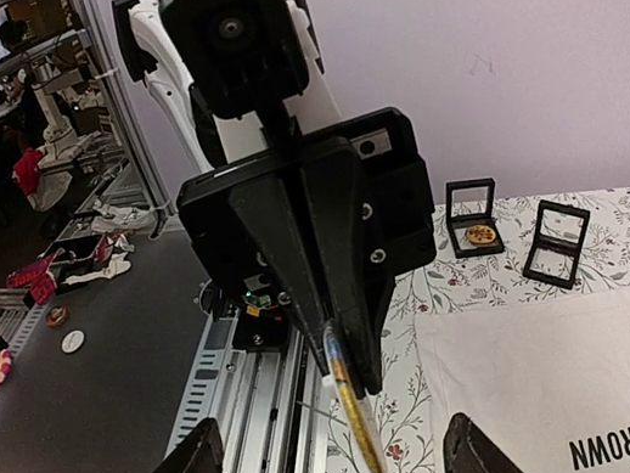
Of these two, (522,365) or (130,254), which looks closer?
(522,365)

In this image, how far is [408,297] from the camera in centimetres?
50.3

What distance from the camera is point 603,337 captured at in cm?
38.3

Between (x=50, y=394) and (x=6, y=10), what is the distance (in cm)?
433.1

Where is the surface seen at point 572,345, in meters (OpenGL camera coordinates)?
(0.283, -0.123, -0.388)

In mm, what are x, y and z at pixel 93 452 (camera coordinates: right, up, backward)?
(-260, -253, -393)

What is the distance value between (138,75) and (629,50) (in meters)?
0.71

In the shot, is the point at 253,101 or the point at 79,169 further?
the point at 79,169

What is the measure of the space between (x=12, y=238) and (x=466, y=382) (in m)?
3.19

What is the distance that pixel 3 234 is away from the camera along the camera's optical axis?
262.4 cm

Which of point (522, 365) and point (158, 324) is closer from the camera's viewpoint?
point (522, 365)

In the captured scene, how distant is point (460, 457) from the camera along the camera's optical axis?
0.08 meters

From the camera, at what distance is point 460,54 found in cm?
53.7

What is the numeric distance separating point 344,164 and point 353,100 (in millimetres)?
502

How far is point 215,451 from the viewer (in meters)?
0.09

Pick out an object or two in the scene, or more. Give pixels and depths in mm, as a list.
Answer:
- brooch [353,406]: 88 mm
- floral cloth [508,281]: 484 mm

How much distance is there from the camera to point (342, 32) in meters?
0.54

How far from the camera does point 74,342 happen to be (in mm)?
537
